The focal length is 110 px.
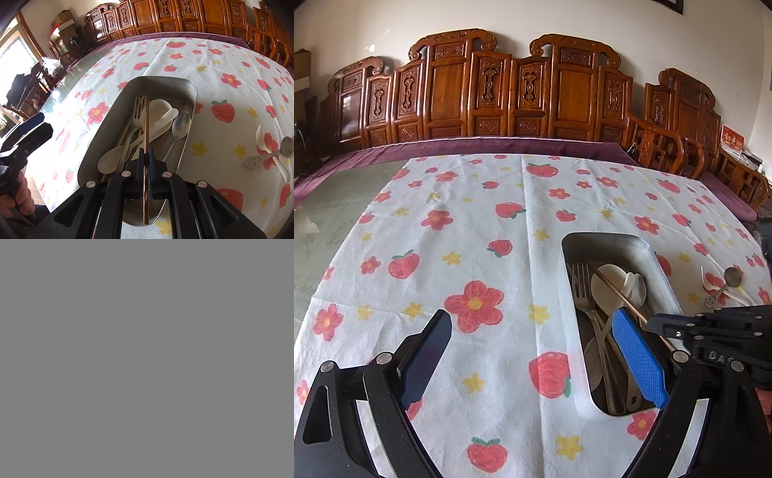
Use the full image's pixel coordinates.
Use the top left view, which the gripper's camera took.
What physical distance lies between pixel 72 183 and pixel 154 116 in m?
0.219

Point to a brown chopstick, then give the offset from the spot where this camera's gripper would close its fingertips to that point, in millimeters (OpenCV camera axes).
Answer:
(147, 125), offset (0, -35, 18)

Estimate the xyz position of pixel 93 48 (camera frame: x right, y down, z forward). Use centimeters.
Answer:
(-79.3, -114.3, 128.8)

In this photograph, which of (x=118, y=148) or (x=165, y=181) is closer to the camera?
(x=165, y=181)

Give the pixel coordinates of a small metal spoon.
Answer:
[286,147]

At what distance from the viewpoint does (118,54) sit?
0.454 m

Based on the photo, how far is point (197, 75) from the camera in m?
0.236

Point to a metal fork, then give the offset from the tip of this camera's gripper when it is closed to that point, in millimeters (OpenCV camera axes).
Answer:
(136, 112), offset (-19, -58, 77)

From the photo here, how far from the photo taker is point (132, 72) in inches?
12.30

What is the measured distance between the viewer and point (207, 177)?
0.425ft

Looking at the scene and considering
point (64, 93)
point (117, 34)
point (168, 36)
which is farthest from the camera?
point (117, 34)

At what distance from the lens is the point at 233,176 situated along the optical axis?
116 mm

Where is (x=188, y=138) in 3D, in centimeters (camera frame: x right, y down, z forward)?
(6.6, 2.2, 16.9)

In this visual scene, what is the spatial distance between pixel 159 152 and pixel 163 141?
2.1 centimetres

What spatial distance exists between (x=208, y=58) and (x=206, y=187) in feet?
1.162

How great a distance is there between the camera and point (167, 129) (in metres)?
0.168

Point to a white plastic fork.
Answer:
[264,145]

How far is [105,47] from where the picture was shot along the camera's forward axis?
1035mm

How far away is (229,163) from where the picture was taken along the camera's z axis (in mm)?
127

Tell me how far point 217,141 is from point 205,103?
0.077 metres

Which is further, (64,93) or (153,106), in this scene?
(64,93)
